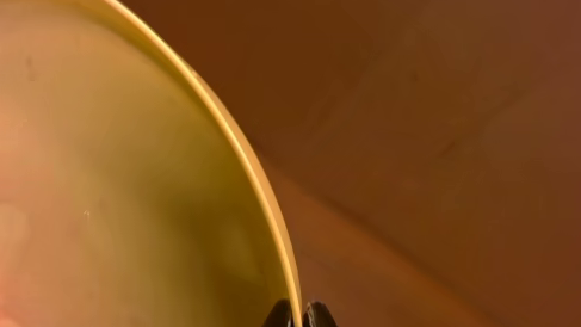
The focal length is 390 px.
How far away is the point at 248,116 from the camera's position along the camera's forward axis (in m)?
0.556

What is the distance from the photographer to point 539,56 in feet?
1.266

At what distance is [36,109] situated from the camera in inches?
4.87

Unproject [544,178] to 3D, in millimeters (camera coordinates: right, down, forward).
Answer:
(295, 17, 439)

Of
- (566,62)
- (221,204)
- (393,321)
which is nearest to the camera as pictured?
(221,204)

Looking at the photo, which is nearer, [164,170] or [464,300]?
[164,170]

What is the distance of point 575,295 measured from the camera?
48.2 centimetres

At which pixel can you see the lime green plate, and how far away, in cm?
(99,205), 12.3 cm

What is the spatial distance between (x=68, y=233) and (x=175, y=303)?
43 mm

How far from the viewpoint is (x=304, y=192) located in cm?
56.8

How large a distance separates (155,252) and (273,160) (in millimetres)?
456

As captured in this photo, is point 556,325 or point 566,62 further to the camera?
point 556,325

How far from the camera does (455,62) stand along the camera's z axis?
1.376 feet

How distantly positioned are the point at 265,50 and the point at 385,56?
0.150 meters

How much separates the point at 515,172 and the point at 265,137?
327 mm

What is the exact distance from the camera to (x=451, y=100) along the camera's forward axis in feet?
1.427

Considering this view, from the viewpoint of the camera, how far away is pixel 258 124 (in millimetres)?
556

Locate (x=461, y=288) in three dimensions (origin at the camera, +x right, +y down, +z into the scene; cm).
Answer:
(24.6, 18.0, 54.4)
